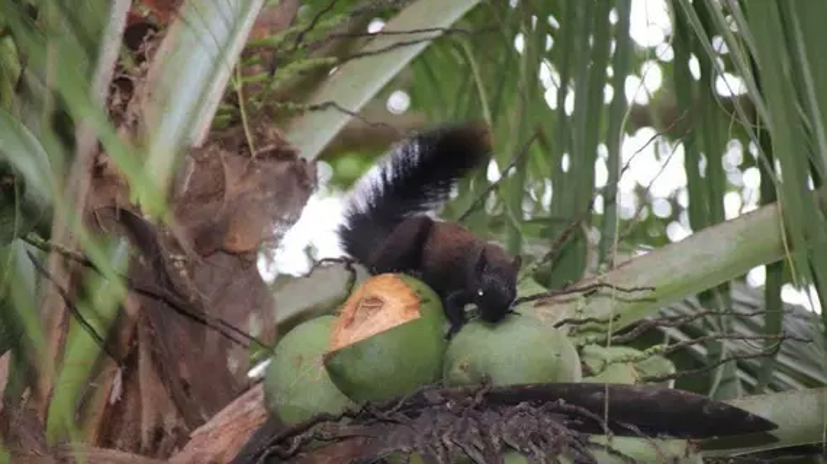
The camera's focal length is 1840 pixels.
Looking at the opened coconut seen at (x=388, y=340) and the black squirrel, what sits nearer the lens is the opened coconut.
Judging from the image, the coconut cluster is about 0.4 meters long.
